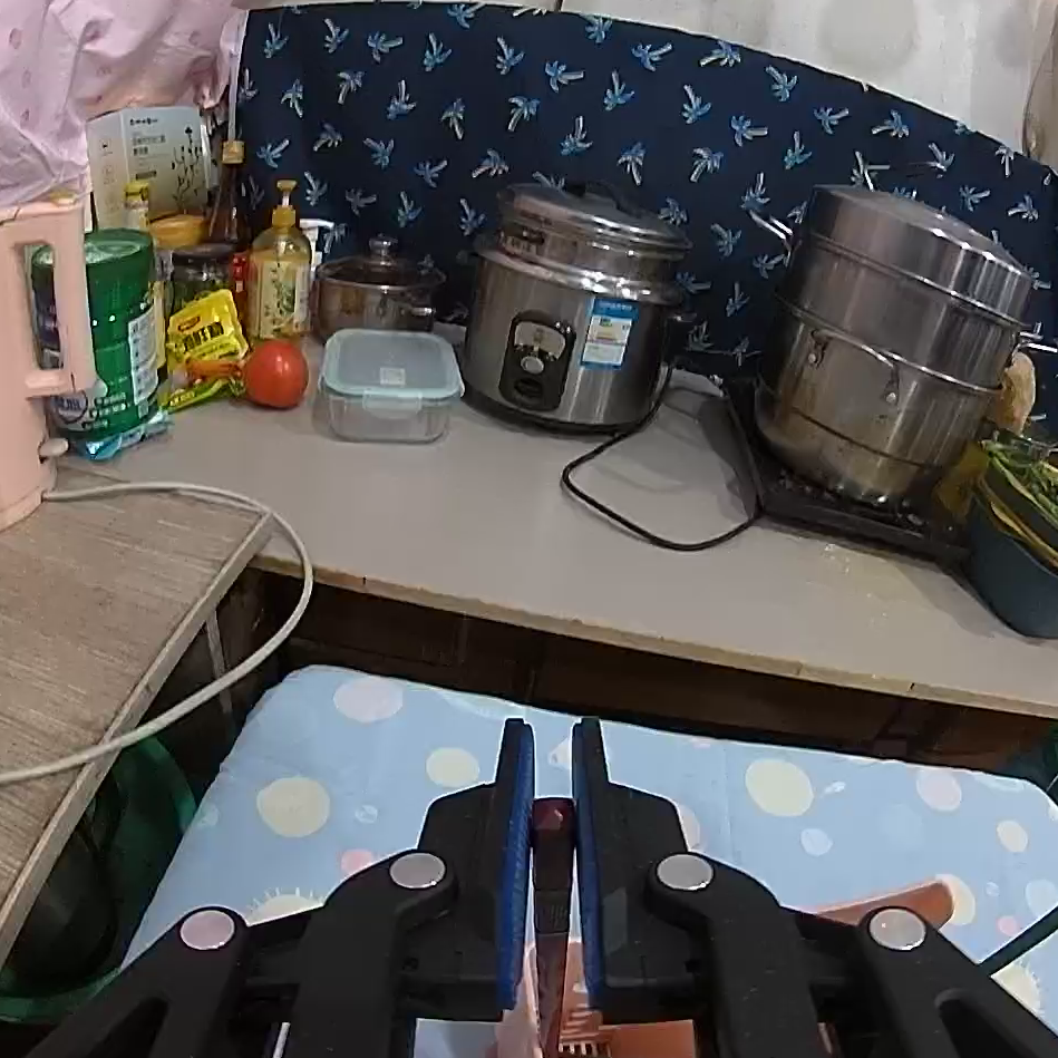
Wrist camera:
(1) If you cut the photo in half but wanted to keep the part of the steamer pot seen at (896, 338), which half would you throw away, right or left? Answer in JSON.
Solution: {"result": "left"}
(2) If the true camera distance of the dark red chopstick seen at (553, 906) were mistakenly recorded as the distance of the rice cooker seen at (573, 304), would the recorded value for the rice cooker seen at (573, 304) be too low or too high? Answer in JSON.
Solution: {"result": "too low"}
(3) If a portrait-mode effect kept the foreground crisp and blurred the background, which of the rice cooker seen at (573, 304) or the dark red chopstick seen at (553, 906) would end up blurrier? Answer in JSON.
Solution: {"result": "the rice cooker"}
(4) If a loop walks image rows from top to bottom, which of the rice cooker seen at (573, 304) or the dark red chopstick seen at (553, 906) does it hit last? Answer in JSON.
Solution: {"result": "the dark red chopstick"}
